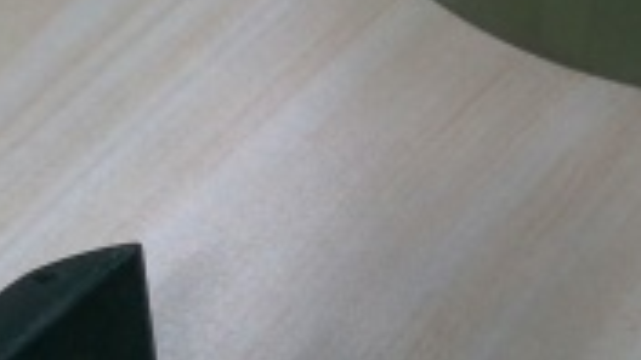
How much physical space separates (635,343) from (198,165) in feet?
0.24

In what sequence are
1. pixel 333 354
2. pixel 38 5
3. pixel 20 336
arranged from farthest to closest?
pixel 38 5 → pixel 333 354 → pixel 20 336

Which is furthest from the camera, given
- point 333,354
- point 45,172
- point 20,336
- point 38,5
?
point 38,5

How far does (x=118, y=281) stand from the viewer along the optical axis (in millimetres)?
81

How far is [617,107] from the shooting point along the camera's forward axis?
12.8cm

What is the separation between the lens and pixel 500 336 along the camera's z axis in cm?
11.1

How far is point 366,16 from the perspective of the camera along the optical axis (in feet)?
0.48

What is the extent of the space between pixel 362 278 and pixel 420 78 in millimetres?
39

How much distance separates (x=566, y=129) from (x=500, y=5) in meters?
0.02

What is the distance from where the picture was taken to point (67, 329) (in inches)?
2.88

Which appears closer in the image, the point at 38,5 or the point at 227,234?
the point at 227,234

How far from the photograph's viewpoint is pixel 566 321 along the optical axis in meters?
0.11

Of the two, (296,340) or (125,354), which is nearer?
(125,354)

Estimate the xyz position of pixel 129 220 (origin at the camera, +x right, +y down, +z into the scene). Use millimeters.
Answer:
(-29, 6, 130)

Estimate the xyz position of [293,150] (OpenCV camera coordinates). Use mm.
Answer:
(-4, -5, 133)

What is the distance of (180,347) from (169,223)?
0.02 metres

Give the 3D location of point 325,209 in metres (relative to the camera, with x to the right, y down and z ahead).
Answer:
(0.001, 0.005, 0.126)

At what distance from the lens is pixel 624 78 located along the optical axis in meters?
0.13

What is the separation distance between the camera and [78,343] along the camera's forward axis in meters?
0.07

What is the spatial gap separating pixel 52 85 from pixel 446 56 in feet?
0.22

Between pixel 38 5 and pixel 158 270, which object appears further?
pixel 38 5

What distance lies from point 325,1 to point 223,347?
67 millimetres

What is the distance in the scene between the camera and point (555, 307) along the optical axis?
11.2 cm
